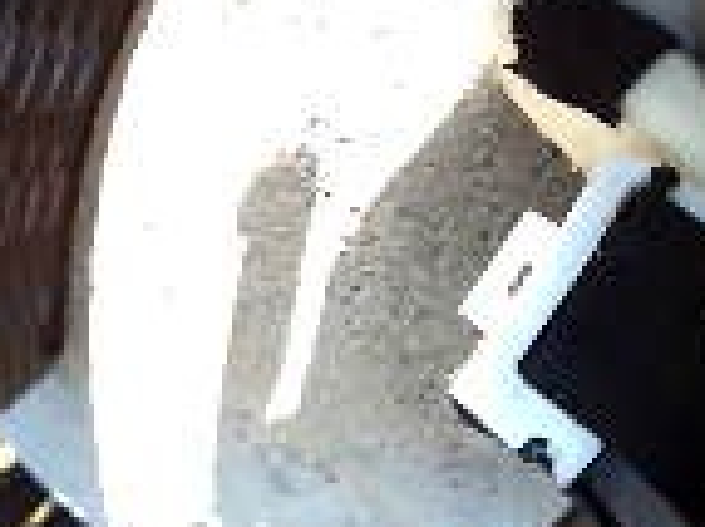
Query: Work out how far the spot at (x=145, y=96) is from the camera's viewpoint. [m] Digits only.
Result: 0.096
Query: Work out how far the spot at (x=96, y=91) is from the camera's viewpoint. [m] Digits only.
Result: 0.094
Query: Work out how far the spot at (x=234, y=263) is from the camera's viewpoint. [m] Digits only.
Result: 0.103
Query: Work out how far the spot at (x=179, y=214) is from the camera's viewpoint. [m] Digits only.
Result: 0.102
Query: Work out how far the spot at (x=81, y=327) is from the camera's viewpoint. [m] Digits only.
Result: 0.127
